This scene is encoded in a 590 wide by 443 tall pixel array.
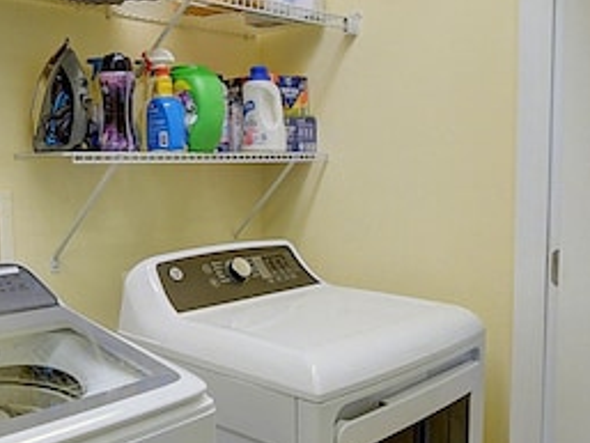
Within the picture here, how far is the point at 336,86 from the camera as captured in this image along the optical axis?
7.79ft

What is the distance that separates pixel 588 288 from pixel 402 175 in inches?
29.8

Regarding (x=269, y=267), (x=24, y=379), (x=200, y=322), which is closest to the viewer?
(x=24, y=379)

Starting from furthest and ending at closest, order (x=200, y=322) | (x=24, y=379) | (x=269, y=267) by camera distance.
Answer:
1. (x=269, y=267)
2. (x=200, y=322)
3. (x=24, y=379)

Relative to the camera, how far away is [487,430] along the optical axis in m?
2.04

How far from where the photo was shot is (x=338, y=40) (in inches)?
92.6

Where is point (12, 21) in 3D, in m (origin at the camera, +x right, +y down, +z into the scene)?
(-0.82, -0.58, 1.84)

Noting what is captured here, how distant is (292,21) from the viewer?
2.23m

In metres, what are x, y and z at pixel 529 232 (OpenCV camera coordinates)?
(0.63, 0.03, 1.77)

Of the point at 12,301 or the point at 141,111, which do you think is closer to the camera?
the point at 12,301

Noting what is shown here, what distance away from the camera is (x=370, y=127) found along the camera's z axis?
7.52 ft

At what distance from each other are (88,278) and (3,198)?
0.38 m

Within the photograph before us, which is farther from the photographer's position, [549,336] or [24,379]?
[549,336]

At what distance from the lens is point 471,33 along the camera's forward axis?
2.02 metres

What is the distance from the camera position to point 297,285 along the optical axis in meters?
2.13

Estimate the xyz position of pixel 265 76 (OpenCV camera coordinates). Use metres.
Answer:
(-0.10, -0.49, 2.20)

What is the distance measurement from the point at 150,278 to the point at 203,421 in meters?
0.76

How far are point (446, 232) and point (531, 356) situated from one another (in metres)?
0.50

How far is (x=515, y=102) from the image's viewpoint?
1910mm

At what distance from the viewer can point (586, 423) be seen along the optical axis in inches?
65.6

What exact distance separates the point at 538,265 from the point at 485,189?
13.5 inches

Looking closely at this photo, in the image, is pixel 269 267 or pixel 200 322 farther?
pixel 269 267

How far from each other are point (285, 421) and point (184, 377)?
339mm
